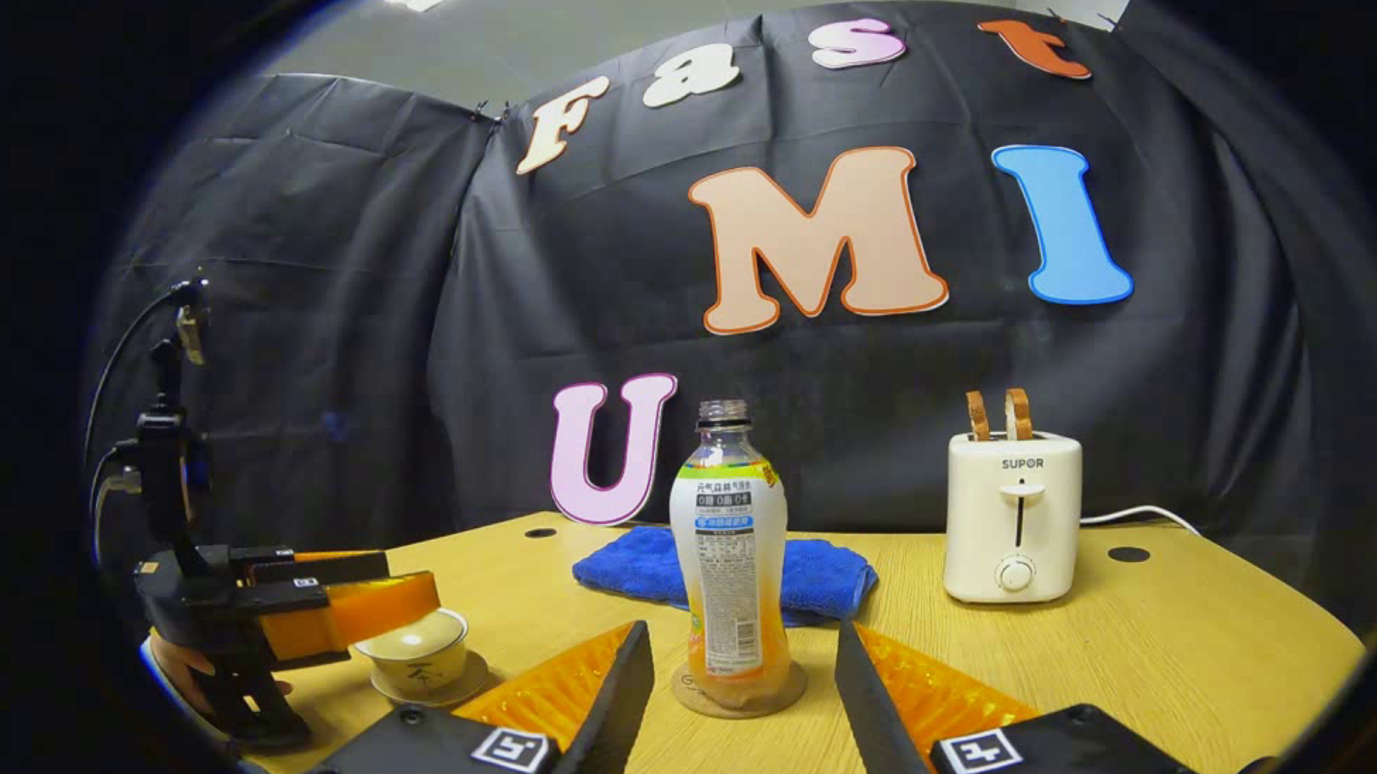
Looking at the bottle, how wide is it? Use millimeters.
57 mm.

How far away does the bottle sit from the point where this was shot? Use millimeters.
221 mm.

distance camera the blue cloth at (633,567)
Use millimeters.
481 mm.

